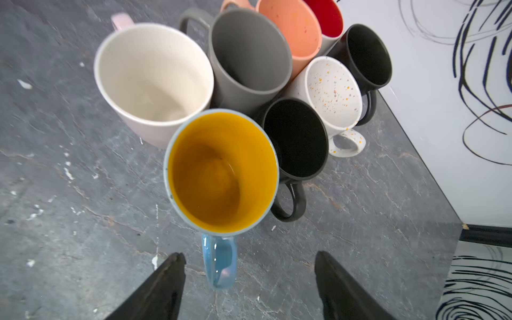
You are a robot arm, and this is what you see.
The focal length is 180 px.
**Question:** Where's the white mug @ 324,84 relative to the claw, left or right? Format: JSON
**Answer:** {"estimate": "right"}

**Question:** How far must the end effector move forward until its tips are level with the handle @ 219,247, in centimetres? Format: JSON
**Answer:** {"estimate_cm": 2.7}

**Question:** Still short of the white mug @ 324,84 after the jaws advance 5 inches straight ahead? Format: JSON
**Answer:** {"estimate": true}

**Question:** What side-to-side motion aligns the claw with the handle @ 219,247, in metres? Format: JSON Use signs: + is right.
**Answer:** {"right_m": -0.021}

